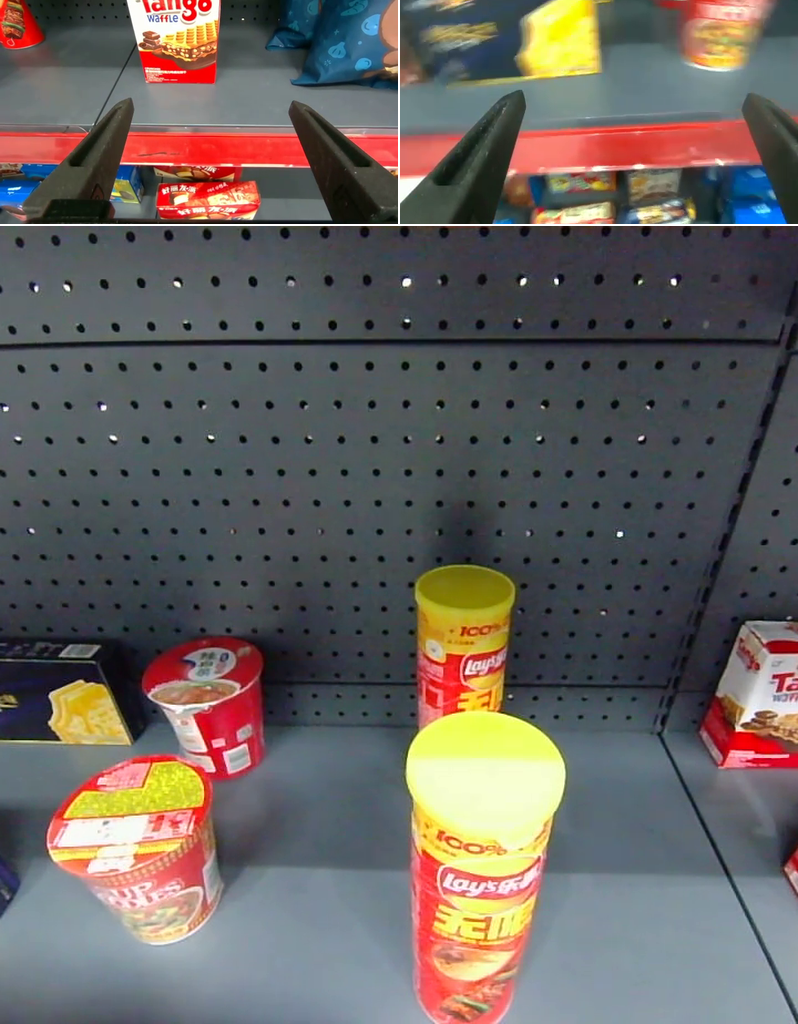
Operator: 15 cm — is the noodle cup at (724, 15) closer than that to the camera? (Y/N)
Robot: N
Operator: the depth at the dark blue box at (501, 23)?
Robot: The photo places the dark blue box at (501, 23) at a depth of 25.6 cm.
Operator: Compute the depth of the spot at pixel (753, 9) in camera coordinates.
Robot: In camera coordinates, the spot at pixel (753, 9) has a depth of 23.0 cm.
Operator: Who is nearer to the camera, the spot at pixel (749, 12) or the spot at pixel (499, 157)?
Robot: Looking at the spot at pixel (749, 12) and the spot at pixel (499, 157), what sits nearer the lens is the spot at pixel (499, 157).
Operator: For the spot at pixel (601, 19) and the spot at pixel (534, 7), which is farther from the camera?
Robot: Checking the spot at pixel (601, 19) against the spot at pixel (534, 7), the farther from the camera turns out to be the spot at pixel (601, 19).
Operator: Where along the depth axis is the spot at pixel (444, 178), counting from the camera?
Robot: The spot at pixel (444, 178) appears at a camera distance of 8.2 cm.
